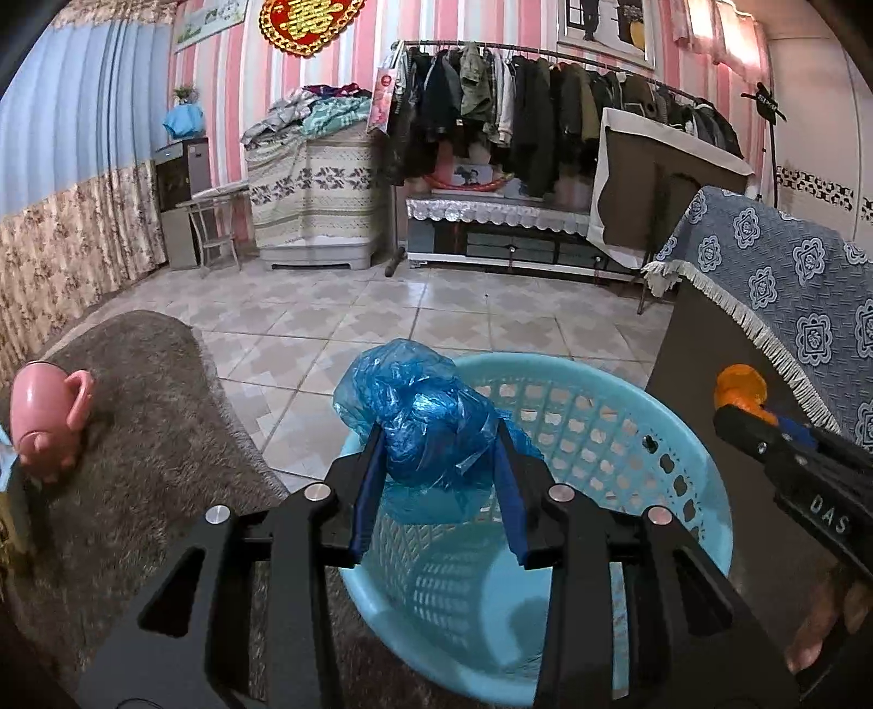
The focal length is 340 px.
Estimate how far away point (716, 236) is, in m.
0.475
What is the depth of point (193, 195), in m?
1.665
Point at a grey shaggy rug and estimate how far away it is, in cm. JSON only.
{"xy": [153, 415], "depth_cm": 17.7}
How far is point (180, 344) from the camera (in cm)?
29.5
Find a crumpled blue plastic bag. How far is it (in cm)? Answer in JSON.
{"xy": [420, 415], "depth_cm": 10.7}
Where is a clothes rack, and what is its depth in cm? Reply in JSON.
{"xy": [546, 115], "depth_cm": 127.8}
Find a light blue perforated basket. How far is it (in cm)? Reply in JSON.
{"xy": [628, 426], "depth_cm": 24.2}
